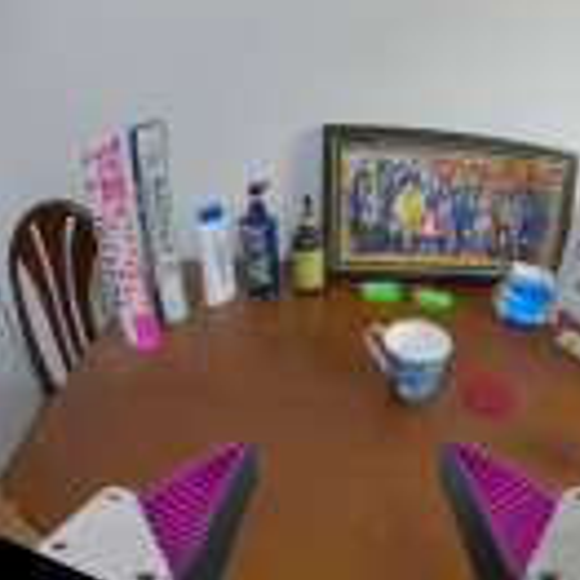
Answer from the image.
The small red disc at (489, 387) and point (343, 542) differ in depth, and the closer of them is point (343, 542).
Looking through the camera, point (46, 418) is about 53.6 cm away.
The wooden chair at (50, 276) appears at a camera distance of 90.6 cm.
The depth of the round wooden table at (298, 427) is 52.7 cm.
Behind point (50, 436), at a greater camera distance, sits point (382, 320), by 23.6 cm.
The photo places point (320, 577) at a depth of 33.2 cm.
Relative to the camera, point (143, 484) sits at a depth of 44.5 cm.
